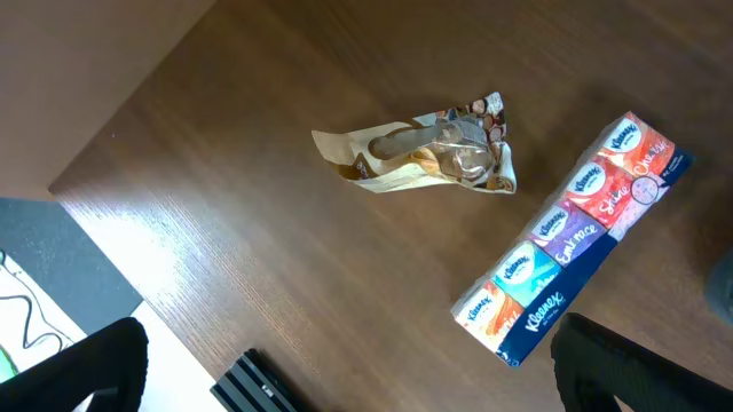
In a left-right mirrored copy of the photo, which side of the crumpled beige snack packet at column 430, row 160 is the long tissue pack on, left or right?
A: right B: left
B
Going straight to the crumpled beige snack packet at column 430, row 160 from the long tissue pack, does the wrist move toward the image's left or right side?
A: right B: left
B
